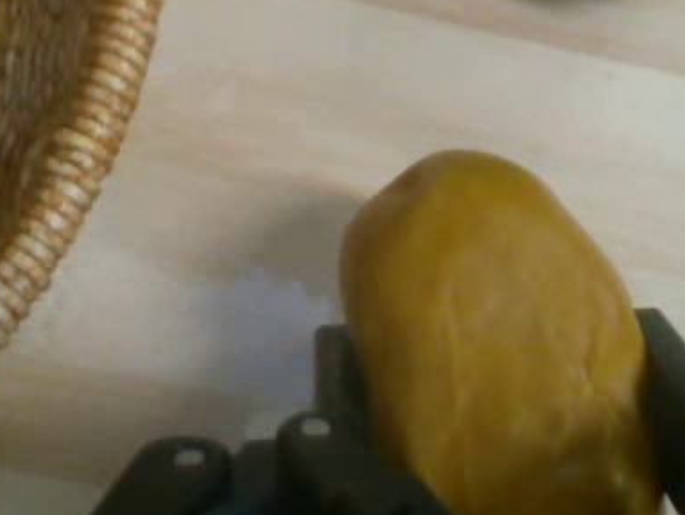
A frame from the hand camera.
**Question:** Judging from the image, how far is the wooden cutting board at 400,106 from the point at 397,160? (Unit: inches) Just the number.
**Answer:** 0.5

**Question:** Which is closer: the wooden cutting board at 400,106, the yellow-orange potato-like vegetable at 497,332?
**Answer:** yellow-orange potato-like vegetable

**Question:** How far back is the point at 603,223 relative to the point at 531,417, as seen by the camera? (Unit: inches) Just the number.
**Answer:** 4.2

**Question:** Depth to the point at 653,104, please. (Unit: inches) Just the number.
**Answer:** 10.3

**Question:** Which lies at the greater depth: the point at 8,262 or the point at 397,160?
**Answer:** point at 397,160

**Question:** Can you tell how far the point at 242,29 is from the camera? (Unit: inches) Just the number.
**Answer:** 9.7

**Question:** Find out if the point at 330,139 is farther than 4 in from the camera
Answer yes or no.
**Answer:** yes

